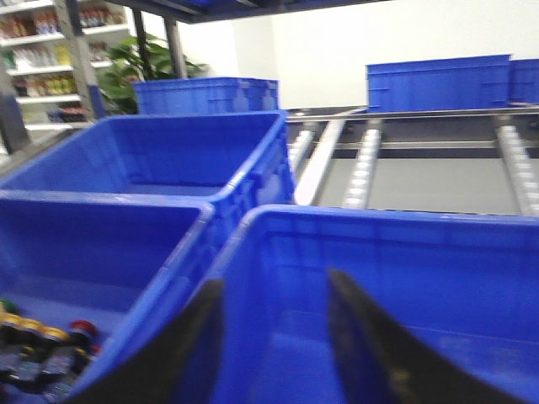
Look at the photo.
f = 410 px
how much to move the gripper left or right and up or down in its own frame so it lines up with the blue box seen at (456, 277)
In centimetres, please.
It's 19.4 centimetres right and 16.4 centimetres down.
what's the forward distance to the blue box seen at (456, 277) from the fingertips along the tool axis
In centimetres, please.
Around 27.3 centimetres to go.
